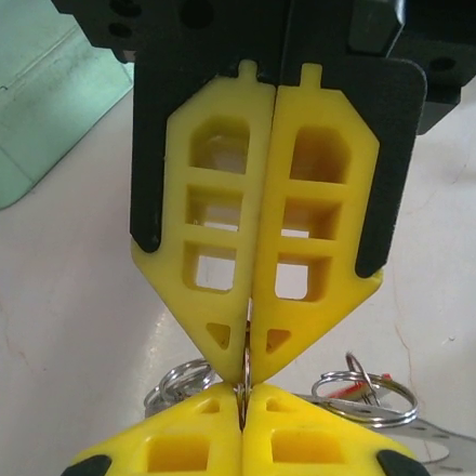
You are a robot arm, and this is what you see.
Left or right: which way must the jaws travel to line up with the mint-green case seen at (x=0, y=83)?
Left
How much approach distance remains between the fingertips and the mint-green case seen at (x=0, y=83) (m)?
0.328 m
Quick one: in the hand's frame, is the mint-green case seen at (x=0, y=83) up or down from the tool line, and how far (m)?
0.044 m up
